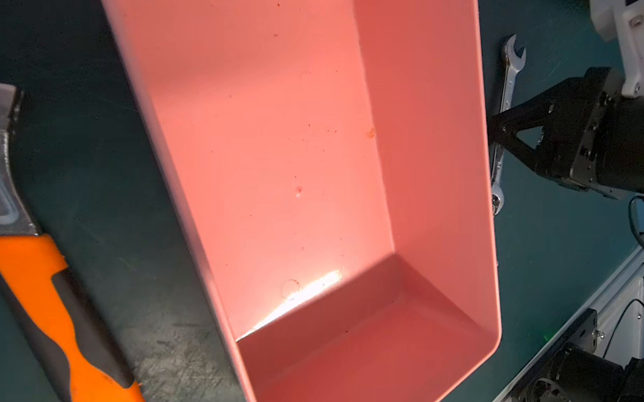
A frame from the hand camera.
Estimate depth: the orange-handled adjustable wrench at 56,318. In cm, please. Round it.
Estimated at 16 cm.
Let me know the depth of the surface at 167,323. In cm, please. Round it.
Somewhere near 20 cm.
Which is closer to where the photo was taken from, the surface at 514,334 or the surface at 401,101?
The surface at 401,101 is in front.
How much further away from here is the surface at 385,376 than the surface at 187,110? In cm, please. Round it.
Roughly 3 cm.
Depth of the surface at 629,293 from the viewer? In cm, please. Round it.
The depth is 54 cm.
how far away is the surface at 629,293 from the orange-handled adjustable wrench at 56,318
In cm, please. Round it.
About 73 cm, straight-line.
Camera-to-surface at 137,211 range? In cm, please. Round it.
It's about 18 cm away.
Give me the direct distance from the surface at 187,110 to the surface at 385,376. In cm, please. Round it.
Looks like 18 cm.
